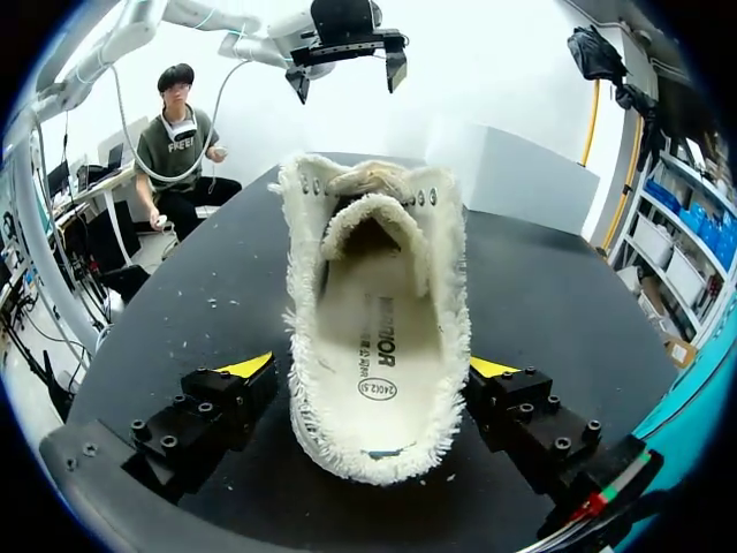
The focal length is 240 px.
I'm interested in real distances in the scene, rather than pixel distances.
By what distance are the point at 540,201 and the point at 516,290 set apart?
0.26 metres

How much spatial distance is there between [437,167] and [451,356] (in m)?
0.09

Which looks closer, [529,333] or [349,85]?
[529,333]

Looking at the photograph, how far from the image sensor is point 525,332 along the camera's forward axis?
161 mm

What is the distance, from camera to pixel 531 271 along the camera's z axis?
234mm

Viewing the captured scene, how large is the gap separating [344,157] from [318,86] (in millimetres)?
1004

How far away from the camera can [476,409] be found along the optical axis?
7.8cm

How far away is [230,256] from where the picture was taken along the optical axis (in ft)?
0.68

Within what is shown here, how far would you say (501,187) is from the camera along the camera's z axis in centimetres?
33.3

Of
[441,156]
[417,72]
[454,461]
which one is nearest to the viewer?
[454,461]

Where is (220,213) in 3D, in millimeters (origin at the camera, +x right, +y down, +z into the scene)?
(-207, -83, 286)

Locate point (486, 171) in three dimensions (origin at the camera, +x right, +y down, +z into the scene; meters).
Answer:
(0.182, -0.158, 0.320)

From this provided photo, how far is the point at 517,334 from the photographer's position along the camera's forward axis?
0.16 metres

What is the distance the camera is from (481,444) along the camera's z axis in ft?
0.31

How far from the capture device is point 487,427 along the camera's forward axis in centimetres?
6.8

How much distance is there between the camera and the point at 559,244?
1.020 feet

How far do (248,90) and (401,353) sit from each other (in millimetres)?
1751

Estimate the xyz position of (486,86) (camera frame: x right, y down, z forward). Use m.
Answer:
(0.743, -1.177, 1.056)

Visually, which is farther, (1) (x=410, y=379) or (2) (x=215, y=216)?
(2) (x=215, y=216)

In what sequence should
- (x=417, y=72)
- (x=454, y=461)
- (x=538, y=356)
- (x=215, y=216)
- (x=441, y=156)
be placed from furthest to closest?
(x=417, y=72) > (x=441, y=156) > (x=215, y=216) > (x=538, y=356) > (x=454, y=461)

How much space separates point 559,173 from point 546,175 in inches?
1.25

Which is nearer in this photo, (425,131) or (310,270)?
(310,270)

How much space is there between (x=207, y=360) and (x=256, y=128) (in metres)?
1.67
